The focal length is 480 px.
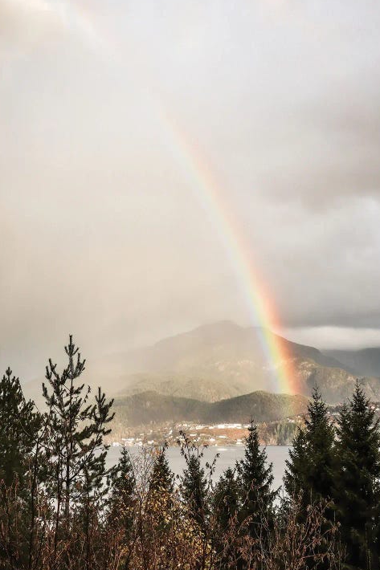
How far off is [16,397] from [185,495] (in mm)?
15176

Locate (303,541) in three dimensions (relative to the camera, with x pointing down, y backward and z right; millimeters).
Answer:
(3689, -6775, 1626)

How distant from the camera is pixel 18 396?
21848 mm

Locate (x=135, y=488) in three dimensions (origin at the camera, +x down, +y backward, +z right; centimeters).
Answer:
(270, -628, -72)

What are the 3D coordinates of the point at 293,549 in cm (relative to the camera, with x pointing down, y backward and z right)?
(329, -585, 128)

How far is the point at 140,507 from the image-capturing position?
5.13m

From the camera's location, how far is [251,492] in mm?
27551

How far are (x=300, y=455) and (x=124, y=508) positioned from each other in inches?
795

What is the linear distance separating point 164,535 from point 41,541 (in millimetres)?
2380

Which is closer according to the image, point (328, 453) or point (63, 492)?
point (63, 492)

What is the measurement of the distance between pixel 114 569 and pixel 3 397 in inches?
672

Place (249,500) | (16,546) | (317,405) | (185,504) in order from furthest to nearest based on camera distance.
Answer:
(317,405) → (249,500) → (185,504) → (16,546)

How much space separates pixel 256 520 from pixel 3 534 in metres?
27.7

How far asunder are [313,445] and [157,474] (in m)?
17.5

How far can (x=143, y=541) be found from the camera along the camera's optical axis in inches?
203

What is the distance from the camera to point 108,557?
18.5 ft

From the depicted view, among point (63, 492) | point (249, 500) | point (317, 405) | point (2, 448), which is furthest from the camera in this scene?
point (317, 405)

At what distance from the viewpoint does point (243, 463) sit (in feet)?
98.1

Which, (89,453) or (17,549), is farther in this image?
(89,453)

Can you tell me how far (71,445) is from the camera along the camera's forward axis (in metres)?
5.26

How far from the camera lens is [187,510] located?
787 cm

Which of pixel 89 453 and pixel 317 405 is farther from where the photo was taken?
pixel 317 405

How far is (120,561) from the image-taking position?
20.0 feet
